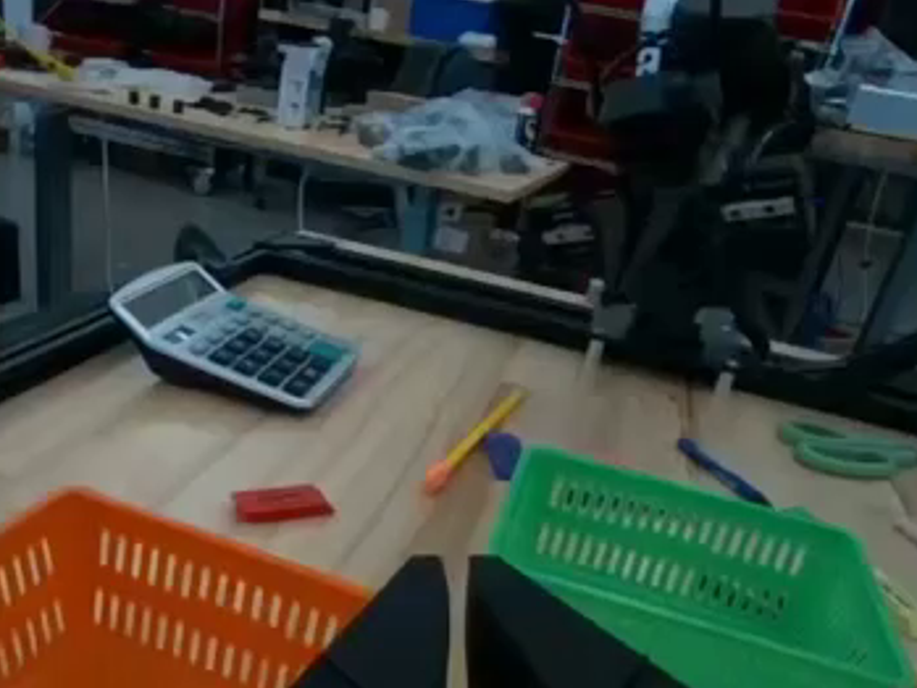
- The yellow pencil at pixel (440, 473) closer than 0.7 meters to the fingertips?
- yes
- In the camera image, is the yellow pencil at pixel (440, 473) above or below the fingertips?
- above
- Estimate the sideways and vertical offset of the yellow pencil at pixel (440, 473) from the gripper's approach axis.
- right: 0.017 meters and down: 0.114 meters
